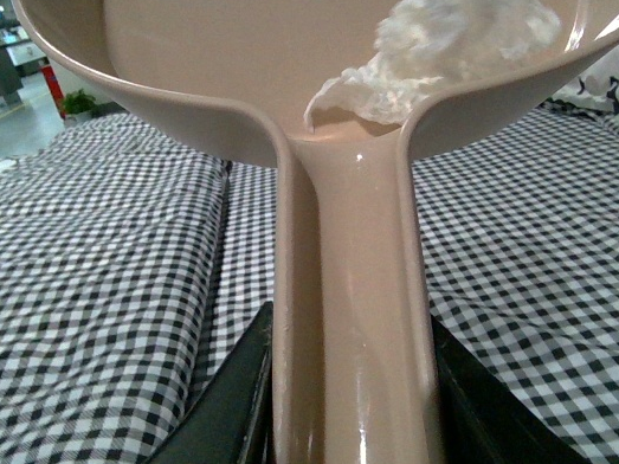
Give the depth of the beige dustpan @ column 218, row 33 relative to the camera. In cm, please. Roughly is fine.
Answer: 19 centimeters.
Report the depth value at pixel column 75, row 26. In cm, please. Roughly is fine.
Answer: 17 centimeters.
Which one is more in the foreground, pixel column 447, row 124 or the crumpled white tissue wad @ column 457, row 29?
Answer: Pixel column 447, row 124.
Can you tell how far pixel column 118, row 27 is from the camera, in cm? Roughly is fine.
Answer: 19 centimeters.
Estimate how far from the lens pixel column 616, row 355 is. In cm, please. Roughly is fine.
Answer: 43 centimeters.
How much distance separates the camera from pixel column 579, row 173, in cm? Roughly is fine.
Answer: 77 centimeters.
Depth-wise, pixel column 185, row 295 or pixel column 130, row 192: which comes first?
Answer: Pixel column 185, row 295.
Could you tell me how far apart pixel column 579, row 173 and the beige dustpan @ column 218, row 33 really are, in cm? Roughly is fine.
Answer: 75 centimeters.
